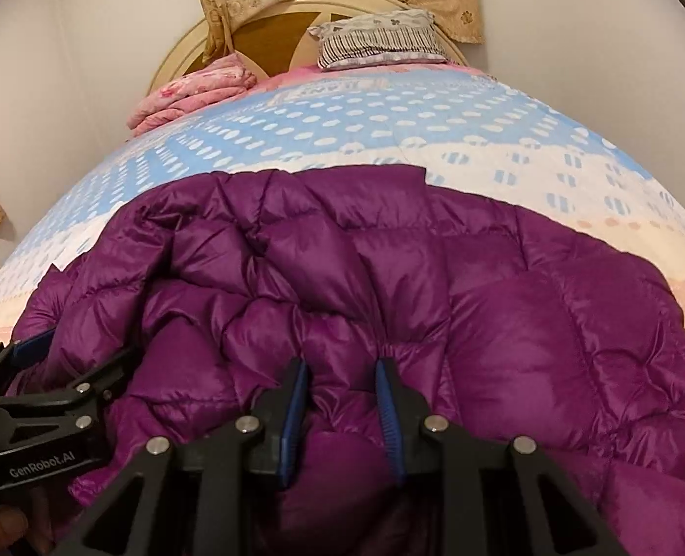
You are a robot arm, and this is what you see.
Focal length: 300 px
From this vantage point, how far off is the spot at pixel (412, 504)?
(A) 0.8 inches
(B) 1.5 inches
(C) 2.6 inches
(C) 2.6 inches

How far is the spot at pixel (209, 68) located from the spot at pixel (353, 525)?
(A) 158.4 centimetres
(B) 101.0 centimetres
(A) 158.4 centimetres

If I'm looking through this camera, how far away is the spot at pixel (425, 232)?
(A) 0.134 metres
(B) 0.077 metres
(A) 0.134 metres

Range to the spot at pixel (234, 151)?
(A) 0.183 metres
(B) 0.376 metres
(B) 0.376 metres

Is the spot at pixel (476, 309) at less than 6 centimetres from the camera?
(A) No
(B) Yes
(A) No

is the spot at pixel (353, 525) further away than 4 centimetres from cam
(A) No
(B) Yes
(B) Yes

